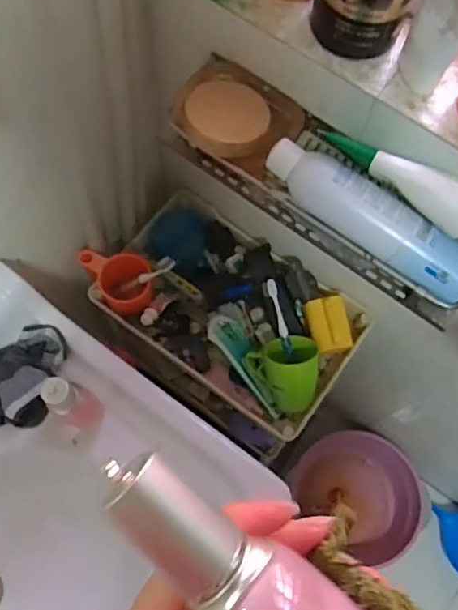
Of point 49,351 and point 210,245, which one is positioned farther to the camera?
point 210,245

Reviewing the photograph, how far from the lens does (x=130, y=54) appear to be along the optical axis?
2.167 feet

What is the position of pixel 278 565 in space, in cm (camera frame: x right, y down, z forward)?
(1.5, 8.1, 17.3)

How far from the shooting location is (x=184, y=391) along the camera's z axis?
45.11 inches

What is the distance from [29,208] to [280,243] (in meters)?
0.431

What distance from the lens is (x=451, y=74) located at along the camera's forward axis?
22.50 inches

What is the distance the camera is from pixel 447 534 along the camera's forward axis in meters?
1.433

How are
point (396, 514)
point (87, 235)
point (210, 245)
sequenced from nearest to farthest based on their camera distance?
point (87, 235) → point (210, 245) → point (396, 514)

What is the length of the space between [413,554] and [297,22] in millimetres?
1374

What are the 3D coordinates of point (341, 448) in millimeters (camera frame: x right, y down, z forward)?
(297, 379, 1467)

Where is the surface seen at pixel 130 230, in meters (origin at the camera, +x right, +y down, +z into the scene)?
(-0.171, -0.129, 0.972)

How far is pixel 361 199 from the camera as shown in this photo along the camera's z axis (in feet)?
1.823

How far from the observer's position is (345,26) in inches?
21.36

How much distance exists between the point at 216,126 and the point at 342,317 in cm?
38.2

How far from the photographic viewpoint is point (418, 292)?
57.7 cm

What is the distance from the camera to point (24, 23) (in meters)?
0.522

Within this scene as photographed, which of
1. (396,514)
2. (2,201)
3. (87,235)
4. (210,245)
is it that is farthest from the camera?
(396,514)

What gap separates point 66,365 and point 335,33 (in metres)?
0.500

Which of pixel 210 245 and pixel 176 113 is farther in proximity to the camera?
pixel 210 245

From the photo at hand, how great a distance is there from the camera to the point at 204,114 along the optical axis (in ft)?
2.014

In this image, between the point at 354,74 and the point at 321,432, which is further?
the point at 321,432

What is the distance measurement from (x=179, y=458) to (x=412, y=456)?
1052 mm

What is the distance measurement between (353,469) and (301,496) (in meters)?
0.170
